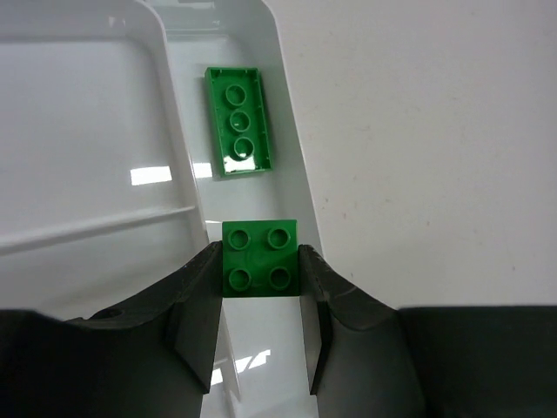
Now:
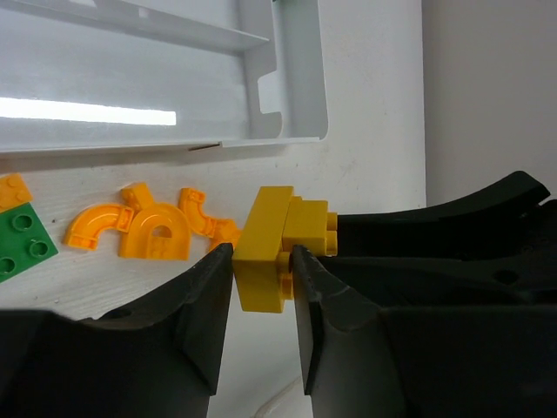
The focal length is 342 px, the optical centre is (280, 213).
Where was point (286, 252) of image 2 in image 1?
moved
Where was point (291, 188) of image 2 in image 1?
moved
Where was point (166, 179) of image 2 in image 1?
out of view
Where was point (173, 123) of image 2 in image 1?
out of view
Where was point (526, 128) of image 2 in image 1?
out of view
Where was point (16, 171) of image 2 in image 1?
out of view
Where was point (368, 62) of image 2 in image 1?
[471, 210]
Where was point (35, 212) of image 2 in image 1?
out of view
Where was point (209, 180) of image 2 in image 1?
out of view
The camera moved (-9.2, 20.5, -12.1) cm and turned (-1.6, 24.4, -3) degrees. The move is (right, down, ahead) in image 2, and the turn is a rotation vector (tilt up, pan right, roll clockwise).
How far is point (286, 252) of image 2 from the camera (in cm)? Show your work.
In image 1: it moved, so can't triangulate
Depth by eye: about 14.7 cm
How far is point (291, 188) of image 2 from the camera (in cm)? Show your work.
In image 1: it moved, so can't triangulate
Depth by eye: about 18.6 cm
